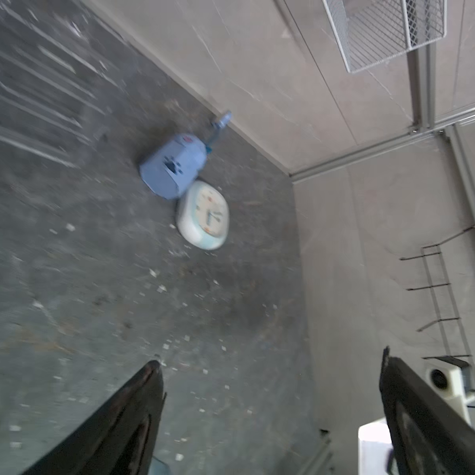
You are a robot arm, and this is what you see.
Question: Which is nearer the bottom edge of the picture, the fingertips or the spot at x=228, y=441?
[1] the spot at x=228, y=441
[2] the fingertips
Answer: 1

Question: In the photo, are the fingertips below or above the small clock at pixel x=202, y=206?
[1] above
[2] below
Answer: 2

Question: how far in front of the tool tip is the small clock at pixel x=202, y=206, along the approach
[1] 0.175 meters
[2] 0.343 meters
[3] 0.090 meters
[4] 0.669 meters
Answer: 2

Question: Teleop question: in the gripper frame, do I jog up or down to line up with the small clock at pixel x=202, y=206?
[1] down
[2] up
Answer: 1

